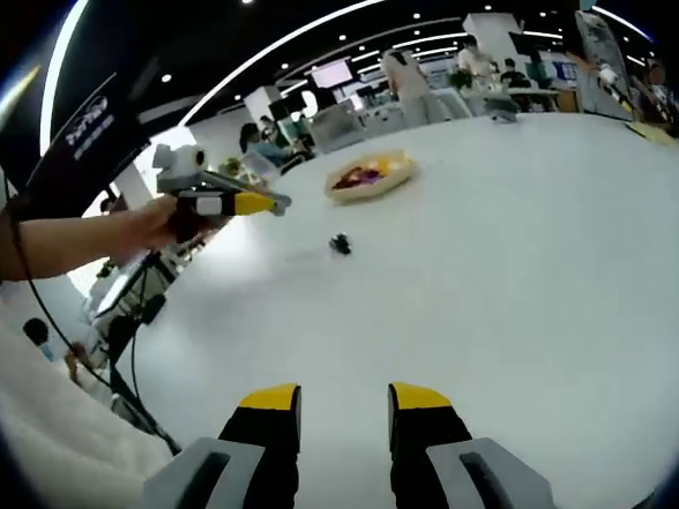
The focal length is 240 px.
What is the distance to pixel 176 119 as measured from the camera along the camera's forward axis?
3.584 m

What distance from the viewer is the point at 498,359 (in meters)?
0.120

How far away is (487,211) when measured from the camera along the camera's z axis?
0.236m

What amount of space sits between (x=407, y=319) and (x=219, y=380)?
0.210 metres

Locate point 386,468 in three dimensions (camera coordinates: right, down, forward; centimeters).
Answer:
(2.7, 12.2, 9.9)

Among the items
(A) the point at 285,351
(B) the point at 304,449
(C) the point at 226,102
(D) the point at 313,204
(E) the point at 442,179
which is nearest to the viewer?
(B) the point at 304,449

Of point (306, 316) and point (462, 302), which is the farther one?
point (306, 316)

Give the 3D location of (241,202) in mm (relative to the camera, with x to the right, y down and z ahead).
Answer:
(-124, -68, 291)

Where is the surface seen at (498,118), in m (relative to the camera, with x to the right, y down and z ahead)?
(0.444, -0.398, 0.507)

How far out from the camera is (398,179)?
0.392 meters

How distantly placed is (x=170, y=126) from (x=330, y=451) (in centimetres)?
573.1

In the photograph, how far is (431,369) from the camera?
140 millimetres

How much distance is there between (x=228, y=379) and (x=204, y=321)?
0.167 m

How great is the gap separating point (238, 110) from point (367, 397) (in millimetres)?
6300

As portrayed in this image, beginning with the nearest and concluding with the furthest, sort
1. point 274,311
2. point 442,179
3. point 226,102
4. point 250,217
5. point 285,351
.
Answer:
point 285,351, point 274,311, point 442,179, point 250,217, point 226,102

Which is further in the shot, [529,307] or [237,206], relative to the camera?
[237,206]

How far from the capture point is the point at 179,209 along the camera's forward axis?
0.301m

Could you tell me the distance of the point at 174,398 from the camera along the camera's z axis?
225mm

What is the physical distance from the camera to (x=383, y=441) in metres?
0.114

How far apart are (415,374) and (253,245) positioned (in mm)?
446

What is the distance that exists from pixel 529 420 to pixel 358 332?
148 millimetres

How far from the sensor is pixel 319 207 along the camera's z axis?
0.487 metres

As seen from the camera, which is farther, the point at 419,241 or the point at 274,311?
the point at 274,311
